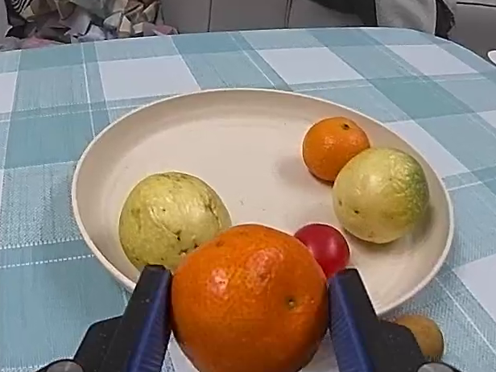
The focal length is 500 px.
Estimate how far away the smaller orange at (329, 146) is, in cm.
28.8
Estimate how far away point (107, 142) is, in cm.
27.4
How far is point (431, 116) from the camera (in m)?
0.387
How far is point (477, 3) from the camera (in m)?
1.196
